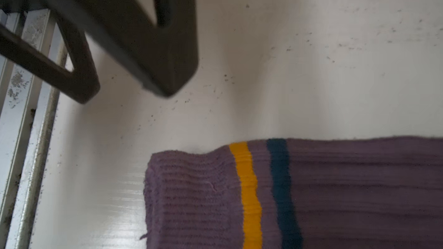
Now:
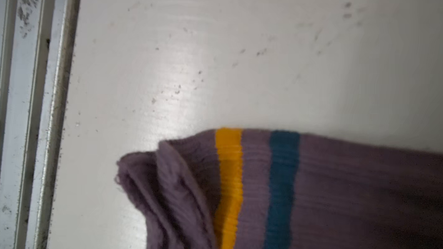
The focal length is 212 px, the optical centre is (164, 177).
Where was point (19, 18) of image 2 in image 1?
[9, 96]
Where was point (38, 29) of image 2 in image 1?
[26, 101]
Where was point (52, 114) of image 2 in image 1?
[35, 159]
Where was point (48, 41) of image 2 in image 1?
[33, 110]
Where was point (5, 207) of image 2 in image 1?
out of view
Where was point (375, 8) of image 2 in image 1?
[238, 76]
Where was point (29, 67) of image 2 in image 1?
[15, 127]
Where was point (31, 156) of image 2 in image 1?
[10, 198]
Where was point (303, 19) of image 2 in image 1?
[205, 83]
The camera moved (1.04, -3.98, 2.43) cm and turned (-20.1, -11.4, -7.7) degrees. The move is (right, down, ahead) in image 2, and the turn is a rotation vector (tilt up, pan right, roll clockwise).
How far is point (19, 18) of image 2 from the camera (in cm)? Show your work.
Match in image 1: (9, 96)
Lens distortion: small, but non-square pixels can throw off triangulation
Estimated depth ≈ 12.6 cm
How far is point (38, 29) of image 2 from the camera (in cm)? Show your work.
Match in image 1: (26, 101)
Lens distortion: small, but non-square pixels can throw off triangulation
Estimated depth ≈ 12.1 cm
